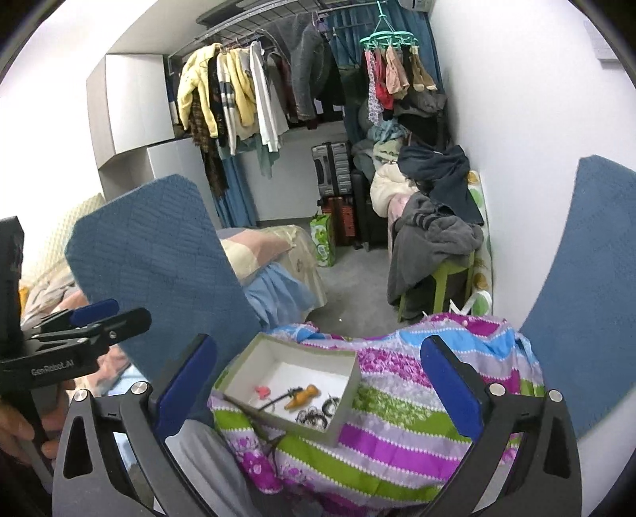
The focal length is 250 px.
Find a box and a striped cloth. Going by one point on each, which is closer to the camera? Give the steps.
Box: at (323, 236), depth ≈ 169.0 cm
Striped cloth: at (398, 449), depth ≈ 34.5 cm
Comparison: 34.5 < 169.0
Closer to the camera: striped cloth
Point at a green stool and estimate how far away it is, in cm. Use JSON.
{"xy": [447, 268], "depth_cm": 81.6}
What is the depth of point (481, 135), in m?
0.802
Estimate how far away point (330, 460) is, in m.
0.351
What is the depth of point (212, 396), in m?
0.416
